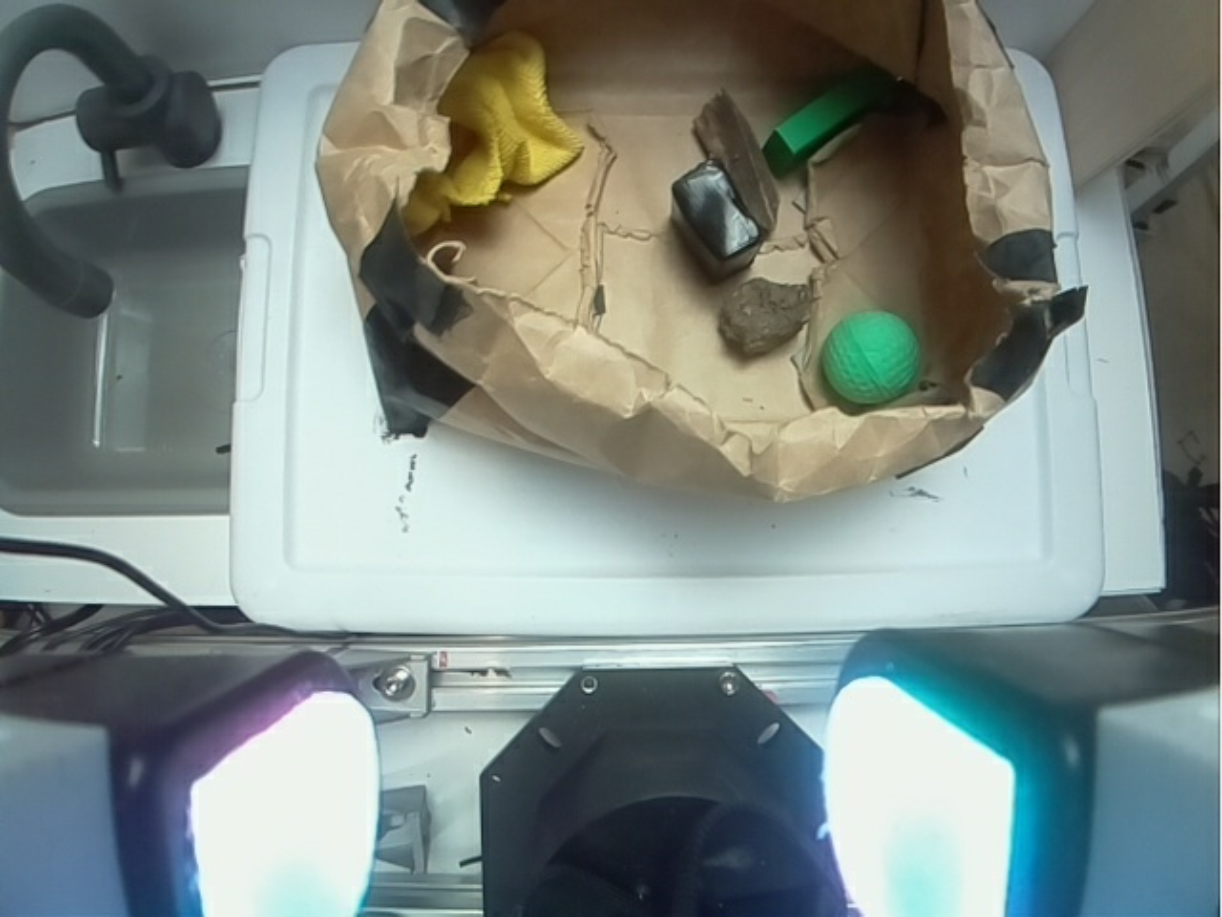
Operator: Compute the depth of the black box at (x=716, y=209) in camera coordinates. Report lengths in cm. Round it.
Robot: Its depth is about 25 centimeters.
Operator: How far away does the white lid at (x=669, y=545) sit from the point where this was shot? Report lengths in cm. Round it.
Robot: Approximately 28 centimeters.
Operator: distance from camera to the brown cork-like chunk at (x=768, y=312)? Report lengths in cm. Round it.
Robot: Roughly 27 centimeters.
Operator: Which is further off, the brown paper basin at (x=631, y=392) or the green ball at (x=871, y=356)?
Robot: The more distant is the green ball.
